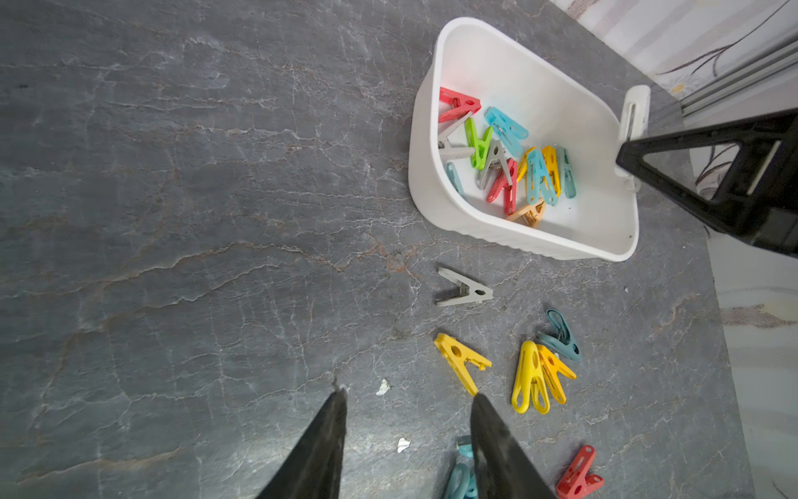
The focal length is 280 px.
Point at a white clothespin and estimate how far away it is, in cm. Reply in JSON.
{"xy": [475, 292], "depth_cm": 24.6}
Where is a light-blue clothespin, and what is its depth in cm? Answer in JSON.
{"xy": [511, 132], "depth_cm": 29.8}
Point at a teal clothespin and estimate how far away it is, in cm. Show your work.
Pixel: (566, 177)
Edge pixels: (560, 147), (570, 198)
Size in pixels = sqrt((570 - 560)^2 + (198 - 147)^2) = 52 px
Actual size ≈ 5.8 cm
Depth = focal length * actual size / size in pixels = 280 * 5.8 / 52 = 31.2 cm
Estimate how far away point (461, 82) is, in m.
0.27
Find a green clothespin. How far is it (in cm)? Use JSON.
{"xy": [480, 146], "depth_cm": 27.8}
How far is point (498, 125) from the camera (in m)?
0.29
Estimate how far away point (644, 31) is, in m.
0.49
